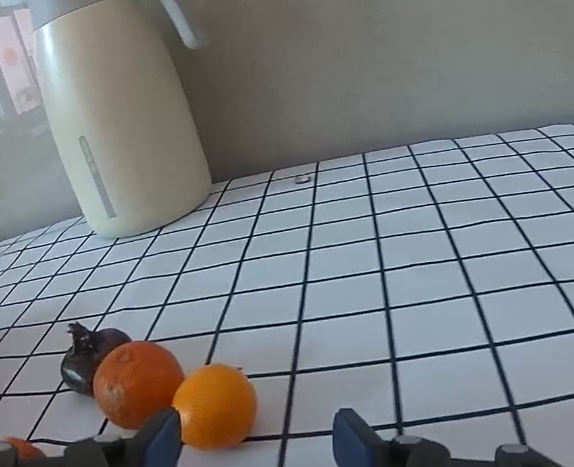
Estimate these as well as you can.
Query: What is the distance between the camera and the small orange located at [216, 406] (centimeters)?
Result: 17.9 cm.
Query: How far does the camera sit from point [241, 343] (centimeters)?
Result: Approximately 25.6 cm.
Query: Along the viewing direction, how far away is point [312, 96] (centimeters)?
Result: About 49.3 cm.
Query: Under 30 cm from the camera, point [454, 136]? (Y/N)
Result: N
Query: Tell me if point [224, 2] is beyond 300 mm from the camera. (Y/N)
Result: Y
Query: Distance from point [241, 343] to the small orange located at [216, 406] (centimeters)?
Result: Somewhere around 7.7 cm.
